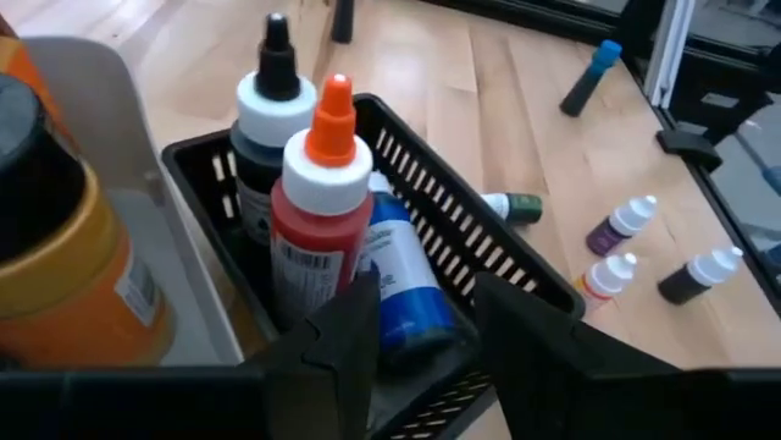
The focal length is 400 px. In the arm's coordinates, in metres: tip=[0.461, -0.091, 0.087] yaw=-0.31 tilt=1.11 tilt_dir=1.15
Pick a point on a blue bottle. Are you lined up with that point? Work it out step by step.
Blue bottle: pixel (416, 318)
Where the gripper would land, going straight down: (372, 400)
Offset right in the image ≈ 0.009 m
Offset up in the image ≈ 0.018 m
Image right, in the arm's axes = (cos(yaw), sin(yaw)) = (cos(-0.31), sin(-0.31)) = (0.952, -0.305)
Image up, in the arm's axes = (-sin(yaw), cos(yaw)) = (0.305, 0.952)
Move = offset right * image right + offset up * image up = 0.009 * (0.952, -0.305) + 0.018 * (0.305, 0.952) = (0.014, 0.014) m
New position = tip + move = (0.461, -0.091) + (0.014, 0.014) = (0.475, -0.077) m
Distance to move = sqrt(0.014^2 + 0.014^2) = 0.01980 m
Lined up (within 0.02 m)? 0.01980 < 0.02, so yes
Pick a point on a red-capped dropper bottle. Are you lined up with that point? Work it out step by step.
Red-capped dropper bottle: pixel (321, 199)
Where the gripper would land, going straight down: (372, 400)
Offset right in the image ≈ -0.033 m
Offset up in the image ≈ 0.022 m
Image right, in the arm's axes = (cos(yaw), sin(yaw)) = (cos(-0.31), sin(-0.31)) = (0.952, -0.305)
Image up, in the arm's axes = (-sin(yaw), cos(yaw)) = (0.305, 0.952)
Move = offset right * image right + offset up * image up = -0.033 * (0.952, -0.305) + 0.022 * (0.305, 0.952) = (-0.025, 0.031) m
New position = tip + move = (0.461, -0.091) + (-0.025, 0.031) = (0.436, -0.060) m
Distance to move = sqrt((-0.025)^2 + 0.031^2) = 0.040 m
Lined up (within 0.02 m)? 0.040 >= 0.02, so no
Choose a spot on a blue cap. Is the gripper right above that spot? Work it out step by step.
Blue cap: pixel (608, 53)
Where the gripper would land, going straight down: (372, 400)
Offset right in the image ≈ 0.167 m
Offset up in the image ≈ 0.254 m
Image right, in the arm's axes = (cos(yaw), sin(yaw)) = (cos(-0.31), sin(-0.31)) = (0.952, -0.305)
Image up, in the arm's axes = (-sin(yaw), cos(yaw)) = (0.305, 0.952)
Move = offset right * image right + offset up * image up = 0.167 * (0.952, -0.305) + 0.254 * (0.305, 0.952) = (0.236, 0.191) m
New position = tip + move = (0.461, -0.091) + (0.236, 0.191) = (0.697, 0.100) m
Distance to move = sqrt(0.236^2 + 0.191^2) = 0.304 m
Lined up (within 0.02 m)? 0.304 >= 0.02, so no
